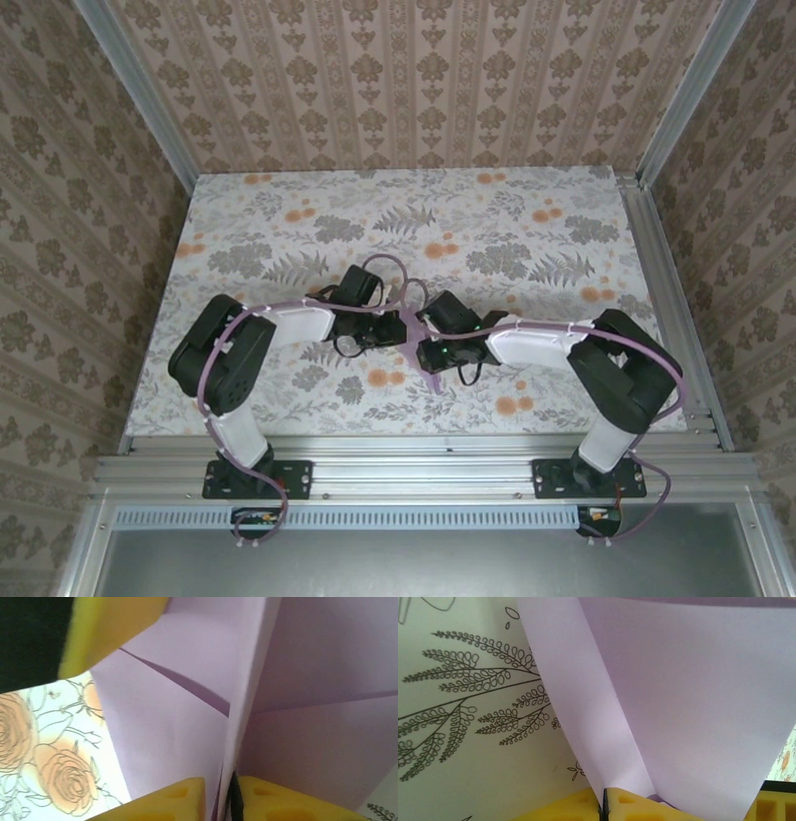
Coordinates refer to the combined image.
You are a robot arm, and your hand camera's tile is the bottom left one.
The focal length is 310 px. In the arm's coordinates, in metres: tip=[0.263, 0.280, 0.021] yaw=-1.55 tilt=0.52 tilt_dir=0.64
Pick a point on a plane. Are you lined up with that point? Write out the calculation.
Plane: pixel (341, 625)
Spot straight below the gripper: (221, 789)
Error right in the picture ≈ 0.035 m
Error up in the picture ≈ 0.048 m
Picture right, in the arm's axes = (cos(yaw), sin(yaw)) = (cos(-1.55), sin(-1.55)) = (0.021, -1.000)
Picture up, in the arm's axes = (-sin(yaw), cos(yaw)) = (1.000, 0.021)
Move = error right × picture right + error up × picture up = 0.035 × (0.021, -1.000) + 0.048 × (1.000, 0.021) = (0.049, -0.034) m
New position = tip + move = (0.263, 0.280) + (0.049, -0.034) = (0.312, 0.246) m
Length of the move = √(0.049² + (-0.034)²) = 0.060 m
Lined up (within 0.02 m)? 0.060 ≥ 0.02, so no
